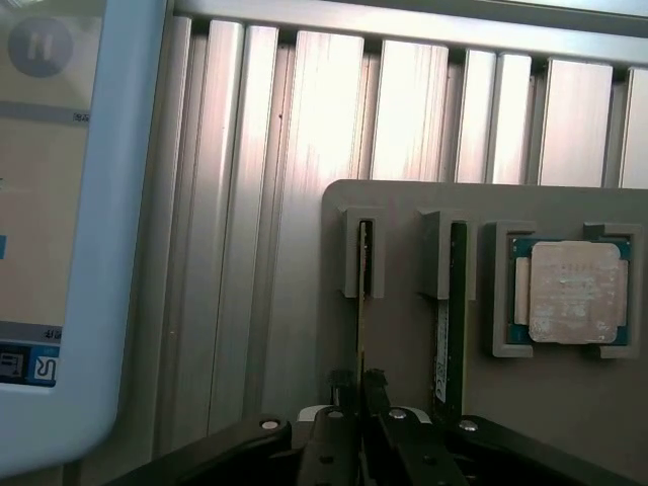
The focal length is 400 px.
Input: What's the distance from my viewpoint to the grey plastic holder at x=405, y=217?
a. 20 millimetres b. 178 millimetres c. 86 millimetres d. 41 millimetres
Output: b
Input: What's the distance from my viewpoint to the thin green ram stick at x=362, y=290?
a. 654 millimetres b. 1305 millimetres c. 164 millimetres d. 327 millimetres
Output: c
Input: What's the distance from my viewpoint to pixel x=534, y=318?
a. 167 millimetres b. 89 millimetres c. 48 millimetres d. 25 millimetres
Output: a
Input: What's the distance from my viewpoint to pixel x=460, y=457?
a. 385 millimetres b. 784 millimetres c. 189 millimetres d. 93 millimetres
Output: d
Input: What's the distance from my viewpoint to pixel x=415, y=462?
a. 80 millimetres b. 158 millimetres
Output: a
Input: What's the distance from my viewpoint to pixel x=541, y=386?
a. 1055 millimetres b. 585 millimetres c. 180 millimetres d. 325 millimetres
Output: c
